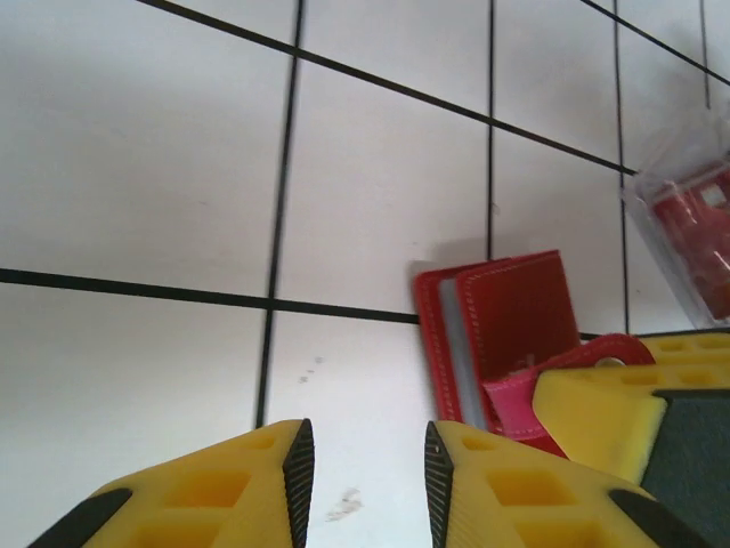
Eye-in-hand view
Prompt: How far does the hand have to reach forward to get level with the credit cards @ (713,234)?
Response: 16.4 cm.

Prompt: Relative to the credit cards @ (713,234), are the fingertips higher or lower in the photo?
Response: Lower.

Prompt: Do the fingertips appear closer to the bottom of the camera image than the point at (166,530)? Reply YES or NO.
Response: NO.

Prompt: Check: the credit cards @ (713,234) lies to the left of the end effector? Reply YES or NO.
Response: NO.

